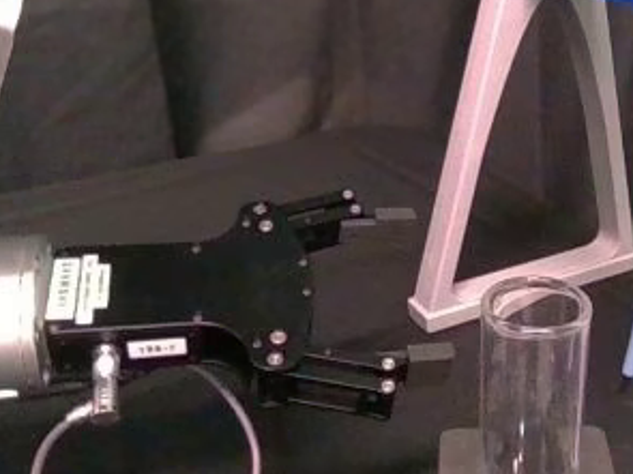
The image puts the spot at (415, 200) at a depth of 66.2 cm.
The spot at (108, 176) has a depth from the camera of 73.3 cm.
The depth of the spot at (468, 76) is 46.5 cm.
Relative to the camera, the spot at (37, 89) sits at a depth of 69.9 cm.
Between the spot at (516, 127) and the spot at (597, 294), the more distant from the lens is the spot at (516, 127).
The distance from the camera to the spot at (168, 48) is 71.8 cm.
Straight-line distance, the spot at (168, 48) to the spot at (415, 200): 24.2 cm.
